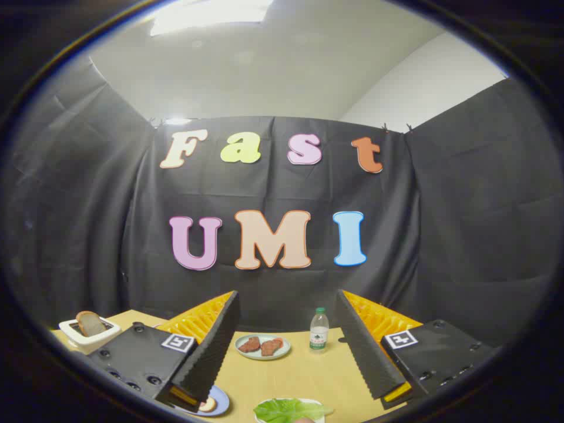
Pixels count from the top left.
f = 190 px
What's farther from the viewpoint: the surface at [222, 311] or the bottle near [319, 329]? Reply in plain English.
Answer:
The bottle near [319, 329] is further.
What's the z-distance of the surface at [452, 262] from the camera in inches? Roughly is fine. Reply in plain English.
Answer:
Depth: 23 inches.
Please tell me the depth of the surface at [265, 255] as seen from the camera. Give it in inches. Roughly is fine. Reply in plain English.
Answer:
34 inches from the camera.
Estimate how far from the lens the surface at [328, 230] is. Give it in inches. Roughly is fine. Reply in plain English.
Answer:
It's roughly 35 inches from the lens.
